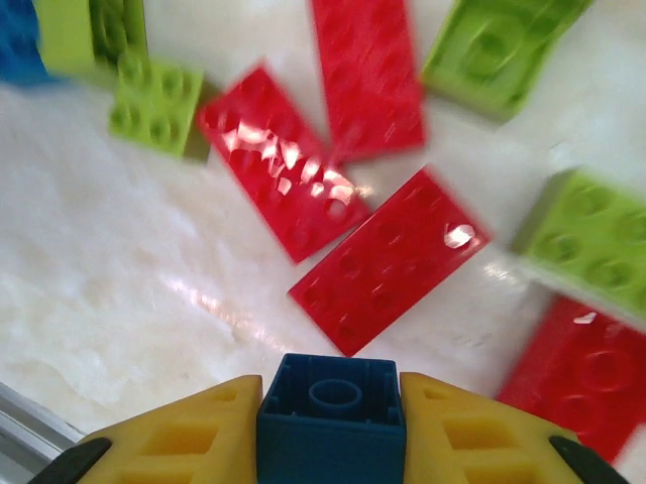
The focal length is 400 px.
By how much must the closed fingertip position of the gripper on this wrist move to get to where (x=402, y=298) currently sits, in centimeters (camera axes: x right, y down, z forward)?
(2.5, -1.8, 3.7)

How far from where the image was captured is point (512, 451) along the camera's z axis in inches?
2.36

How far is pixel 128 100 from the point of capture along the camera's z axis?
14.1cm

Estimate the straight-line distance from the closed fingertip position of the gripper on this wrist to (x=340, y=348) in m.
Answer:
0.041

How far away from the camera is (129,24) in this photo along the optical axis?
153 mm

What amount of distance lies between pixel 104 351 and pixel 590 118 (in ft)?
0.697

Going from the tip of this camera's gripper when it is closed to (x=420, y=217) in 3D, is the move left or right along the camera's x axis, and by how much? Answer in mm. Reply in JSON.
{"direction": "right", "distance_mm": 31}

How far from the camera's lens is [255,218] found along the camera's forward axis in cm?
15.7

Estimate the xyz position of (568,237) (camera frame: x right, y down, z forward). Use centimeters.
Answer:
(7.4, -0.3, 11.9)

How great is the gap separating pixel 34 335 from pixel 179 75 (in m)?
0.137

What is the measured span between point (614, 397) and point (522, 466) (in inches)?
3.36

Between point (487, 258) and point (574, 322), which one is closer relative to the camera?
point (574, 322)

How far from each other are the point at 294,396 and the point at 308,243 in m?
0.056

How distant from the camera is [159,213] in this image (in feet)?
0.541

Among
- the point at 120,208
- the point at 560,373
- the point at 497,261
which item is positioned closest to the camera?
the point at 560,373

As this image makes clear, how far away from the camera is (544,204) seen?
12.8 centimetres

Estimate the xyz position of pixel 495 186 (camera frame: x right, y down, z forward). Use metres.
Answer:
(0.061, -0.021, 0.140)

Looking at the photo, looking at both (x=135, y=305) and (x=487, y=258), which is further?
(x=135, y=305)

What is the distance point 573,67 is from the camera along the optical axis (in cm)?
13.3

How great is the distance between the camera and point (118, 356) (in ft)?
0.570

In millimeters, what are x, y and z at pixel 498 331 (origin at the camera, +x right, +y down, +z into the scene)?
(64, 31, 144)

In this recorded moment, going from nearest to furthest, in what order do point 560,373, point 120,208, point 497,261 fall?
point 560,373
point 497,261
point 120,208

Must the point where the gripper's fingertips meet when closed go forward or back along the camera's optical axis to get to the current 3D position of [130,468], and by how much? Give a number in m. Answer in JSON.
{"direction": "back", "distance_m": 0.036}

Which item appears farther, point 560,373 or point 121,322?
point 121,322

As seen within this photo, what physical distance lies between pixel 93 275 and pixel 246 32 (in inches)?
4.76

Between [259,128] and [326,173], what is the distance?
0.091ft

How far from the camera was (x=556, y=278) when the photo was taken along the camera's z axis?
0.404ft
